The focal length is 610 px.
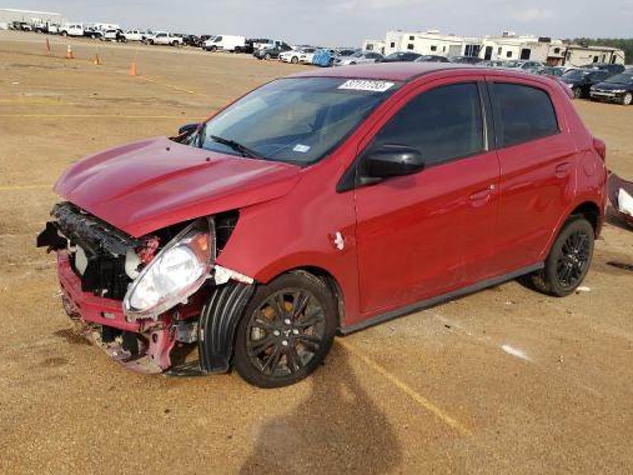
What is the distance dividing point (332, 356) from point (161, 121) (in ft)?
35.0

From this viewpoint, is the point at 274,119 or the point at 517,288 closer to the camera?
the point at 274,119

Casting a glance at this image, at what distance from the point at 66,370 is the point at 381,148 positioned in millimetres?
2286

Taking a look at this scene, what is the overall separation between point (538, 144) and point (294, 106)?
74.2 inches

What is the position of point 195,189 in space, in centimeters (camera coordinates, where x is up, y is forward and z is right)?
(26, 329, -66)

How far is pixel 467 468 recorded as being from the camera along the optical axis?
304 centimetres

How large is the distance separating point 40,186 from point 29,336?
4.16m

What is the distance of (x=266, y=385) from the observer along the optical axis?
3.48 metres

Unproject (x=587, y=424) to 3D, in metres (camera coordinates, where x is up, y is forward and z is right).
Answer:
(-1.06, 3.50, 1.53)

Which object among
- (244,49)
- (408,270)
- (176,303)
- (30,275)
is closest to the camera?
(176,303)

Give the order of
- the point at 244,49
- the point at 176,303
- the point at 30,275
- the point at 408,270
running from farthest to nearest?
the point at 244,49, the point at 30,275, the point at 408,270, the point at 176,303

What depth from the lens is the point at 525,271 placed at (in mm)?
4880

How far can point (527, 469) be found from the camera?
3.07 m

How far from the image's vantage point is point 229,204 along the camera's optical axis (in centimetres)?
318

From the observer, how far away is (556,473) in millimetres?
3061

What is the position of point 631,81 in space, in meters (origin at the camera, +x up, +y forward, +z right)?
(7.23, 29.46, 14.64)

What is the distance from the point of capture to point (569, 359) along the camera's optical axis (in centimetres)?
428

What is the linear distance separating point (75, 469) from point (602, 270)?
537 centimetres

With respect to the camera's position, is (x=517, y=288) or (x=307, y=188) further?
(x=517, y=288)

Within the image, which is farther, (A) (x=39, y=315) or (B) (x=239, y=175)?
(A) (x=39, y=315)

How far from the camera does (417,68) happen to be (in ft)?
14.3

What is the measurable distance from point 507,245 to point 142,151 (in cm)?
271

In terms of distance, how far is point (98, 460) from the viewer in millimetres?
2840
